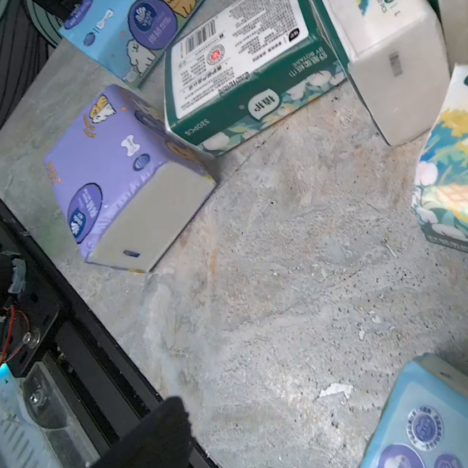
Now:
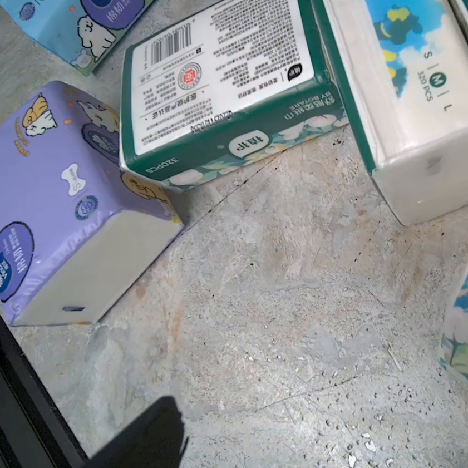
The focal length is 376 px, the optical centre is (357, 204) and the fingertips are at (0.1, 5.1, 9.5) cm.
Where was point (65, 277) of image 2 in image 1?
[126, 221]
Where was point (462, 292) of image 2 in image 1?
[426, 152]
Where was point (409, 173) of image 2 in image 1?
[377, 71]
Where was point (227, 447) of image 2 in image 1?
[259, 345]
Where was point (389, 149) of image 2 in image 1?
[358, 48]
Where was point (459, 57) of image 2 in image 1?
out of view
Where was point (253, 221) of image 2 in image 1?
[271, 170]
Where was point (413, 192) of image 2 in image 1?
[387, 97]
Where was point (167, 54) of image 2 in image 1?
[197, 43]
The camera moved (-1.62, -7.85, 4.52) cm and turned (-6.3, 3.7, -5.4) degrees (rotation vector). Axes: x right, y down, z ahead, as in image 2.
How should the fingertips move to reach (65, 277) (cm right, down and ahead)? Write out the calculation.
Match in image 1: (126, 221)
Lens distortion: small
Without the rotation = (126, 221) rotated by (6.3, -3.7, 5.4) degrees = (91, 155)
Disparity in y = 155 - 277 = -122 px
Pixels from centre = 155 - 204 = -49 px
Depth = (focal length * move down - pixels from centre * move ahead) / disparity = (376 * (-7.85) - (-49) * 4.52) / (-122) = (-2951.6 - (-221.48)) / (-122) = -2730.12 / (-122) = 22.4 cm
Right of the camera ≈ -17.5 cm
Down from the camera ≈ 4.1 cm
From the fingertips = (right, down, depth) - fingertips = (-17.5, 4.1, 22.4) - (0.1, 5.1, 9.5) = (-17.6, -1.0, 12.9) cm
Between the fingers? no
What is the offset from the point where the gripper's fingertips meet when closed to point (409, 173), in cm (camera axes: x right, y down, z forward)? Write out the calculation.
Match in image 1: (377, 71)
Lens distortion: small, but non-square pixels can throw off triangulation
Depth ≈ 15.5 cm
Right of the camera = (x - centre x) * depth / focal length = (409 - 357) * 15.5 / 376 = 2.1 cm
Down from the camera = (y - centre y) * depth / focal length = (173 - 204) * 15.5 / 376 = -1.3 cm
From the fingertips = (right, down, depth) - fingertips = (2.1, -1.3, 15.5) - (0.1, 5.1, 9.5) = (2.0, -6.4, 6.0) cm
Between the fingers? no
